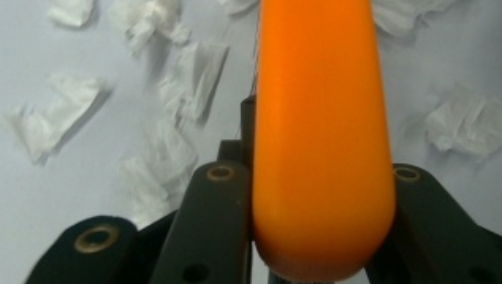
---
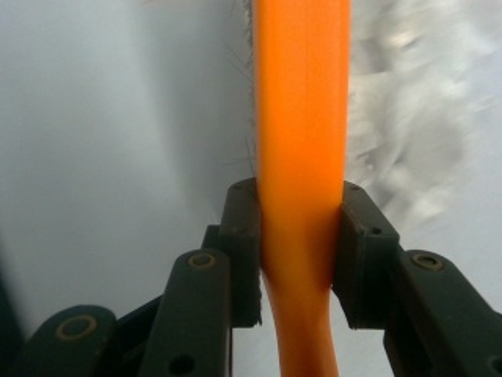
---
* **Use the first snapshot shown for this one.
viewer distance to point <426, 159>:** 16.1 cm.
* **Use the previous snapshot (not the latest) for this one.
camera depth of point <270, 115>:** 7.1 cm.
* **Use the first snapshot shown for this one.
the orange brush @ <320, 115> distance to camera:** 7.0 cm.
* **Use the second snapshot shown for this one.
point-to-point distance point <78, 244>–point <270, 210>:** 10.1 cm.
